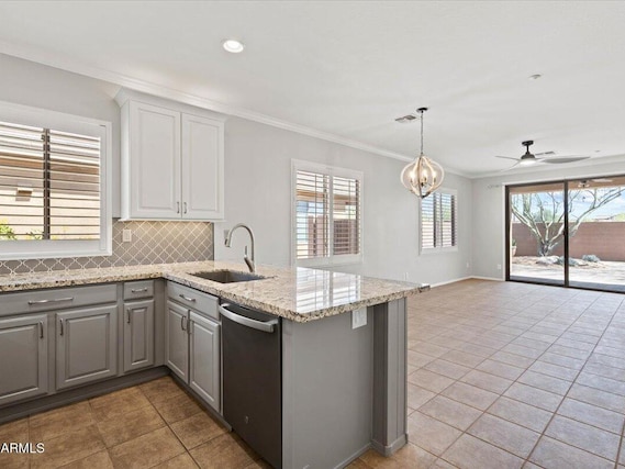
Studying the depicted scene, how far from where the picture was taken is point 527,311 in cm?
517

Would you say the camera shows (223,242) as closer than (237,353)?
No

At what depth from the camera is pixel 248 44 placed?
260 centimetres

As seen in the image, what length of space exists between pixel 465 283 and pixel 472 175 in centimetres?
267

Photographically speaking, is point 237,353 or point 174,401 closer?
point 237,353

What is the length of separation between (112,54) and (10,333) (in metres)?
2.18

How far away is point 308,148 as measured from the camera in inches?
187

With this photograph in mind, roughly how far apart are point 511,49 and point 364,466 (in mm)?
3066

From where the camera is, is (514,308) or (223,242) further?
(514,308)

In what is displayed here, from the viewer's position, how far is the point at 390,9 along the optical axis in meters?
2.16

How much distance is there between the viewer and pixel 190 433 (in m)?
2.15

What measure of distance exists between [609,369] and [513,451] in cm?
187

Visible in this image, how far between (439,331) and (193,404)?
9.92ft

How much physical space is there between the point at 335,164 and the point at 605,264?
20.1 ft

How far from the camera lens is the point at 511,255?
316 inches

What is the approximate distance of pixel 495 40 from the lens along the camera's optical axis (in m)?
2.49

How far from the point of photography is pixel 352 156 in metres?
5.39

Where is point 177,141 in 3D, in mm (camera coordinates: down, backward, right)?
(-860, -3151, -1243)

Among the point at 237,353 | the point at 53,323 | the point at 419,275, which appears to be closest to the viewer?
the point at 237,353

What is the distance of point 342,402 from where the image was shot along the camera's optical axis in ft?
5.95

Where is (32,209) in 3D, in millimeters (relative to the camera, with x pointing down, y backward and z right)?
(-199, -2705, -2202)

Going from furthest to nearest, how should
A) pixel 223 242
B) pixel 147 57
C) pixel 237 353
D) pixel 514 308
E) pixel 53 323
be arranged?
pixel 514 308 → pixel 223 242 → pixel 147 57 → pixel 53 323 → pixel 237 353

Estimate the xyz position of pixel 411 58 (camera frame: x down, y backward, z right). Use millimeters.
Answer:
(-1441, -2784, 811)
